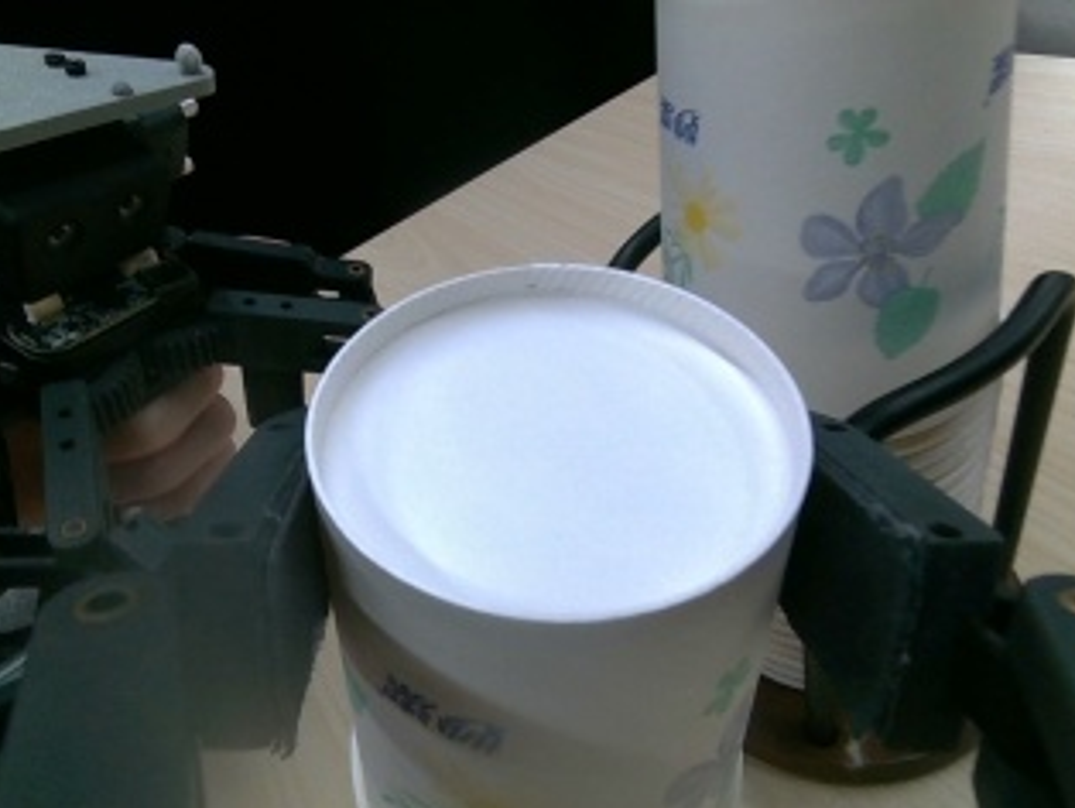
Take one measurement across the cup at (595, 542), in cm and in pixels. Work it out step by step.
Actual size ≈ 4.5 cm
Edge pixels: (330, 542), (789, 542)
Size in pixels = 789 − 330 = 459 px
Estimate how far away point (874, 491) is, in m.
0.077
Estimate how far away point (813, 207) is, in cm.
11.9
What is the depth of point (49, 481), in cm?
15.3
